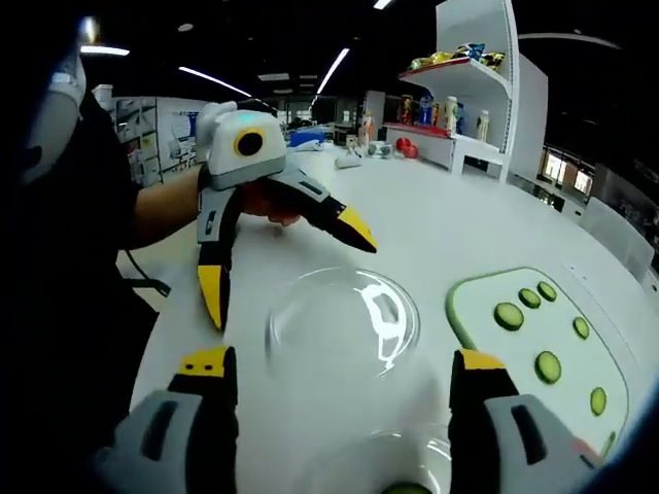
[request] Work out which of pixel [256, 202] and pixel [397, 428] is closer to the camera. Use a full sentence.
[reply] Between pixel [397, 428] and pixel [256, 202], the nearer to the camera turns out to be pixel [397, 428].
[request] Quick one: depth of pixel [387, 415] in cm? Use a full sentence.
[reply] Pixel [387, 415] is at a depth of 9.9 centimeters.
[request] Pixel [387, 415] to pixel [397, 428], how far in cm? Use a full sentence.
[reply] The 3D distance between pixel [387, 415] and pixel [397, 428] comes to 1.1 centimeters.
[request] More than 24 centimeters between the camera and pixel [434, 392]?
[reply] No.
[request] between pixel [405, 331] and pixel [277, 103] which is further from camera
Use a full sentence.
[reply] Of pixel [405, 331] and pixel [277, 103], the more distant from the viewpoint is pixel [277, 103].
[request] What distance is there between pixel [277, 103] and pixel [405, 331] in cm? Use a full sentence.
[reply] The actual distance between pixel [277, 103] and pixel [405, 331] is close to 746.4 centimeters.
